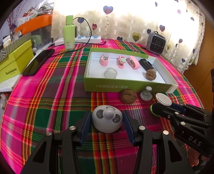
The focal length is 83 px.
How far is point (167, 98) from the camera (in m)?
0.117
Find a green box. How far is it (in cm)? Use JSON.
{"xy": [120, 87], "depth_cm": 15.2}
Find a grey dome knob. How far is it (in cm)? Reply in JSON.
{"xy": [107, 120], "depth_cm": 10.4}
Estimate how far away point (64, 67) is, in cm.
20.7
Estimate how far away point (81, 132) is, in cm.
7.1
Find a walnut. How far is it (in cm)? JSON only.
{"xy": [128, 98], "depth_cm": 13.8}
